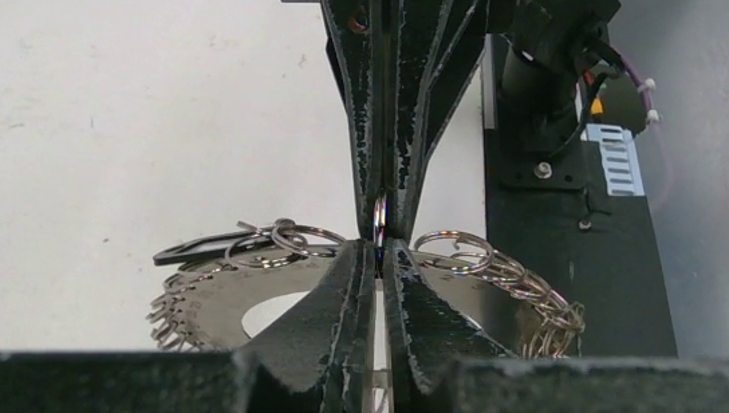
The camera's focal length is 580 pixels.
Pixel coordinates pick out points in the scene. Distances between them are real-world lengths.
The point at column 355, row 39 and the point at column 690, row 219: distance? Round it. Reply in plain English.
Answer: Around 0.40 meters.
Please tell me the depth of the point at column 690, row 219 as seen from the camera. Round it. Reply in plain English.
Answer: About 0.44 meters from the camera.
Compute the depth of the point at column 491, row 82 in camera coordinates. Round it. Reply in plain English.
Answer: I'd say 0.51 meters.
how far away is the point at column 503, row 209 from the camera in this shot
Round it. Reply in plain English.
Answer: Roughly 0.45 meters.
